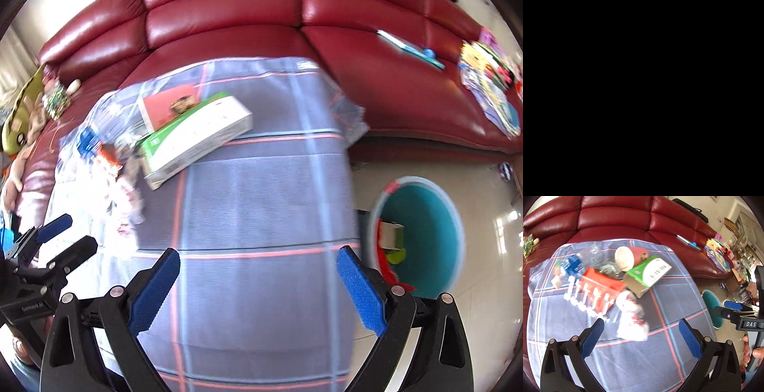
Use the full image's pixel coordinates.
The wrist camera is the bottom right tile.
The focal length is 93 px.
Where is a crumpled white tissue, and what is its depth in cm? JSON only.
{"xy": [633, 316], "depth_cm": 17.2}
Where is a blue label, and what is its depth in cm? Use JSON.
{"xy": [574, 265], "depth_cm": 16.9}
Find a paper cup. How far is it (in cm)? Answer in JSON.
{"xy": [626, 257], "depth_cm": 23.3}
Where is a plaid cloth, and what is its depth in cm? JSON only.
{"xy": [628, 354], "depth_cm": 15.5}
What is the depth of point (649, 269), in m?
0.250
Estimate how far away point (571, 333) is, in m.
0.141
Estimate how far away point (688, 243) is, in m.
0.787
